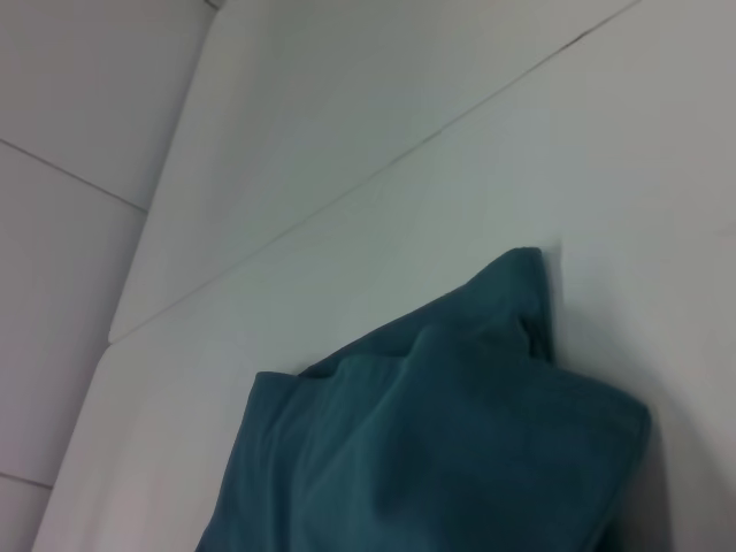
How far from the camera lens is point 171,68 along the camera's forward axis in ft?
3.537

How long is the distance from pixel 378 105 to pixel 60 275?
571 millimetres

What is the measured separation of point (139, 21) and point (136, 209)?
11.77 inches

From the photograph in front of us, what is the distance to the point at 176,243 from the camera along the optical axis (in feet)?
2.645

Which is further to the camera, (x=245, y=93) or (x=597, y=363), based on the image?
(x=245, y=93)

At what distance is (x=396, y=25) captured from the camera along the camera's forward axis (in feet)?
1.835

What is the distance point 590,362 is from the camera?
0.906 ft

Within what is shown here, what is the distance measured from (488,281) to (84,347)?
0.719 meters

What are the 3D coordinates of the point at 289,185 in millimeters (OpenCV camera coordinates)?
(-74, -81, 603)

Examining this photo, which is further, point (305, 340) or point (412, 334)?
point (305, 340)

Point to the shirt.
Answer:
(437, 459)

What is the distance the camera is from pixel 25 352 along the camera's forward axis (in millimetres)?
858

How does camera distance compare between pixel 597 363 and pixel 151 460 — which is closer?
pixel 597 363

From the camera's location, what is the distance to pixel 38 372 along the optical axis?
2.830ft

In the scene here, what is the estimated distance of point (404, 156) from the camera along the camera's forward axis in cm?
46.3

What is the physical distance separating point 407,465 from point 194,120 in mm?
818

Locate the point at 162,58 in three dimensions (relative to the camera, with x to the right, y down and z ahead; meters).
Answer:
(-0.323, -0.337, 1.071)

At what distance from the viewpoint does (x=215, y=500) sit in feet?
1.572
